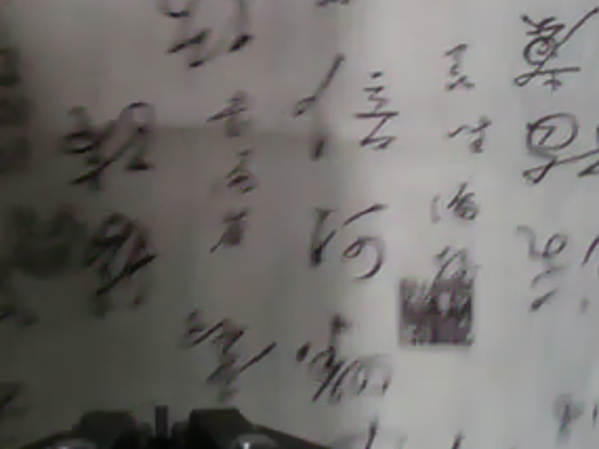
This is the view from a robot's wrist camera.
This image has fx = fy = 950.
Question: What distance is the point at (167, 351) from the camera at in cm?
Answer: 40.9 cm or so.

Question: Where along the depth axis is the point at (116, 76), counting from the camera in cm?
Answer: The camera is 40.9 cm from the point at (116, 76).

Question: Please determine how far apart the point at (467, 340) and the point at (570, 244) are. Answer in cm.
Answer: Close to 6.1 cm.

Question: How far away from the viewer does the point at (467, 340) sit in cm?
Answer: I'd say 42.6 cm.

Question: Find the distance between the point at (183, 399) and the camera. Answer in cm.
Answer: I'd estimate 41.0 cm.

